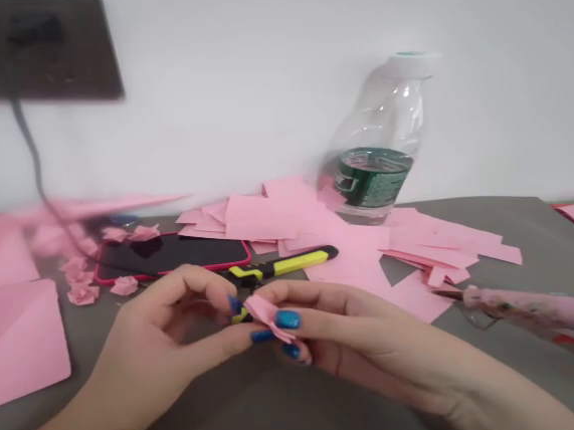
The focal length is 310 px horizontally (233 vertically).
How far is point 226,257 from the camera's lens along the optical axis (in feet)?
1.057

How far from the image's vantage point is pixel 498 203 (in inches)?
17.80

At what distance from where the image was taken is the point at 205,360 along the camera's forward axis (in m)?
0.159

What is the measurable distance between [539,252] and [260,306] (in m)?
0.345

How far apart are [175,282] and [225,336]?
0.154 ft

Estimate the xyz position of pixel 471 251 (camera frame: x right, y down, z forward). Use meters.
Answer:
(0.170, 0.047, 0.346)

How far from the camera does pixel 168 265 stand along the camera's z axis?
0.315 m

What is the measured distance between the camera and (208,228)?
1.094ft

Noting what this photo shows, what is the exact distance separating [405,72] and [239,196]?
0.655 feet

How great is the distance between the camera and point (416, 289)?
312 millimetres

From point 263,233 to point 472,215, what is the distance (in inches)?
9.90

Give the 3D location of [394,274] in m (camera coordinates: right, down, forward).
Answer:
(0.097, 0.075, 0.327)

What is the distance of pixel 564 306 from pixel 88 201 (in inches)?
16.22

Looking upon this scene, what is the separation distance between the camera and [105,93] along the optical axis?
0.728 feet

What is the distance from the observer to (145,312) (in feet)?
0.532

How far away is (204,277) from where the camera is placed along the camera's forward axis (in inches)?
7.00

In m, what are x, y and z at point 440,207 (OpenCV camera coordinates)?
(0.179, -0.011, 0.429)
